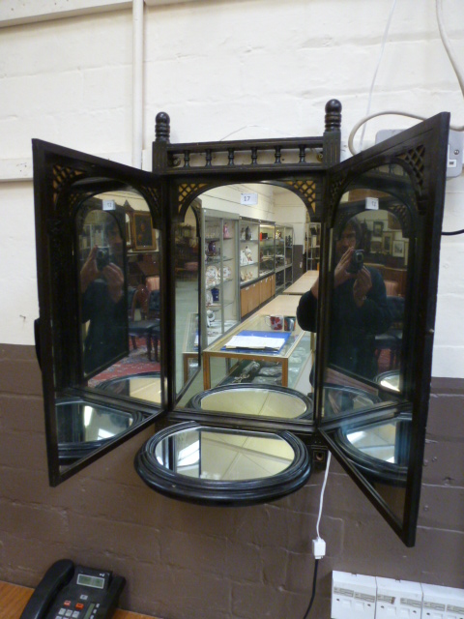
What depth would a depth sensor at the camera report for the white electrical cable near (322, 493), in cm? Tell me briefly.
About 114.9 centimeters from the camera.
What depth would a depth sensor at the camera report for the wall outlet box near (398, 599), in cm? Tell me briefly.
About 113.3 centimeters from the camera.
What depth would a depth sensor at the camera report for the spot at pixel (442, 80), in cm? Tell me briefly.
About 104.4 centimeters from the camera.
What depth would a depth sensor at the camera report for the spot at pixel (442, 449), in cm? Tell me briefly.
About 110.3 centimeters from the camera.
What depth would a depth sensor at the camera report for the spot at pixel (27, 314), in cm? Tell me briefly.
About 126.2 centimeters from the camera.
